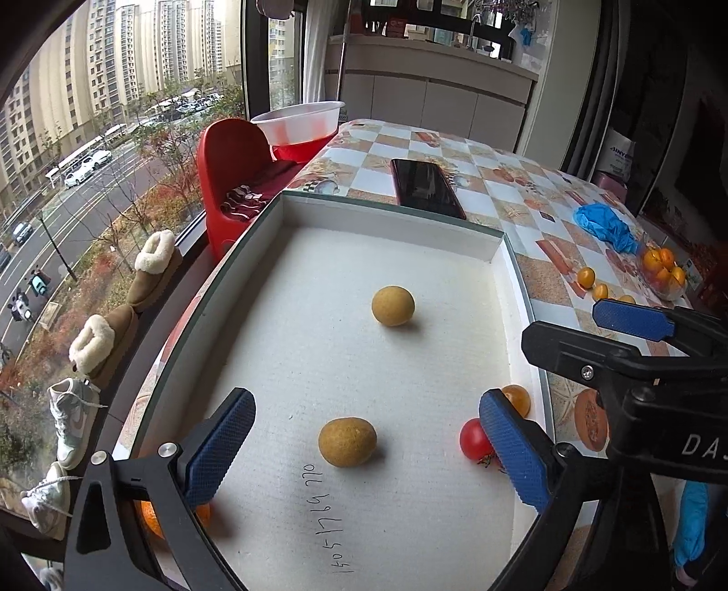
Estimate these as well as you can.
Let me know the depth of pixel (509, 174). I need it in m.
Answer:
around 0.429 m
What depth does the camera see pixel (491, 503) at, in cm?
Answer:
around 12.0 cm
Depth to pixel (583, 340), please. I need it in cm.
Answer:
around 8.5 cm
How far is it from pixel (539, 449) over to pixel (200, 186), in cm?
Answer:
around 91.2 cm
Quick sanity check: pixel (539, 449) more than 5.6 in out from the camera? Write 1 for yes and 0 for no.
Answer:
0
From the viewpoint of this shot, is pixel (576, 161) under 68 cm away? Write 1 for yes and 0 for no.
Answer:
0
